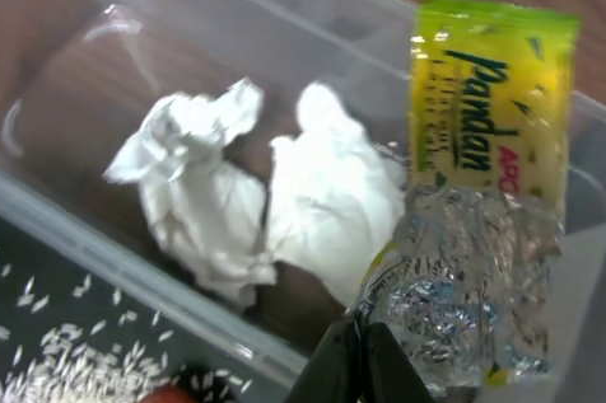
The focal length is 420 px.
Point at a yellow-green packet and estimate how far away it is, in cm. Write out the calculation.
Pixel: (492, 48)
Opposite edges: (483, 188), (497, 3)
Apparent span = sqrt((497 - 483)**2 + (188 - 3)**2) = 186 px
True span ~ 6.3 cm
Distance = focal length * true span / apparent span = 420 * 6.3 / 186 = 14.2 cm
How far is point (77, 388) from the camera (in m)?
0.186
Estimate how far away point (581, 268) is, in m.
0.170
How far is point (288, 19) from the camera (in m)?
0.191
